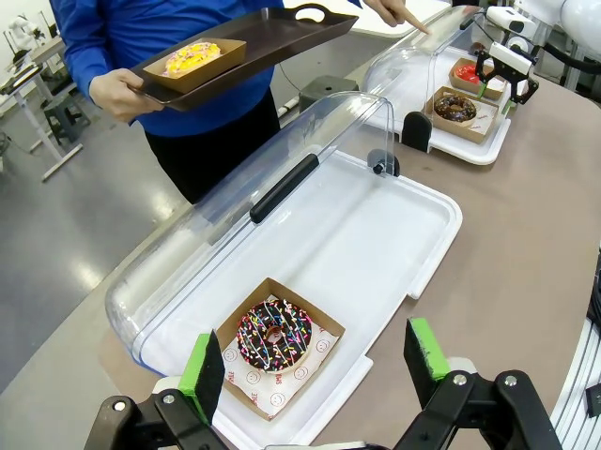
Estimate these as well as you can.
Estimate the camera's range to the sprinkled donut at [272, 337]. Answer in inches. 15.5
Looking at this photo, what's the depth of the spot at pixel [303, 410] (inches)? 14.4
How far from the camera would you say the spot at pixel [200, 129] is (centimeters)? 74.4
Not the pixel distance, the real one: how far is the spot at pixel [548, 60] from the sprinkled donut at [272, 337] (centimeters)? 357.3
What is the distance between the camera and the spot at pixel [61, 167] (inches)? 97.5
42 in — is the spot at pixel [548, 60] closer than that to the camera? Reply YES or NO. NO
